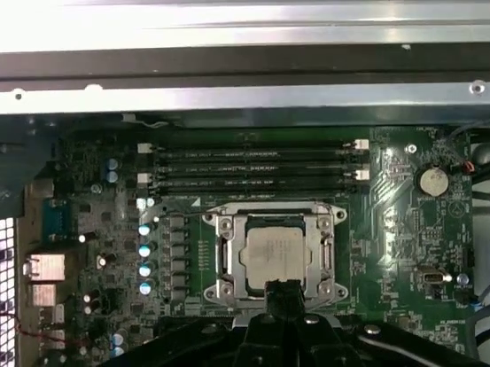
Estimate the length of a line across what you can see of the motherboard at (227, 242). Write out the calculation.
Physical span ≈ 29.8 cm
Edges: (45, 249), (472, 233)
Span in pixels = √((472 − 45)² + (249 − 233)²) = 427 px
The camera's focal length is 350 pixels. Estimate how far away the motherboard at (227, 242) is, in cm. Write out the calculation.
Depth = focal length × physical span ÷ span in pixels = 350 × 29.8 ÷ 427 = 24.4 cm
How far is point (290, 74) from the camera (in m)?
0.103
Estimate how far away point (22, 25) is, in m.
0.279
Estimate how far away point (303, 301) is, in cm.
13.2
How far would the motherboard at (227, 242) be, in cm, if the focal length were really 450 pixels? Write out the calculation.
Depth = focal length × physical span ÷ span in pixels = 450 × 29.8 ÷ 427 = 31.4 cm
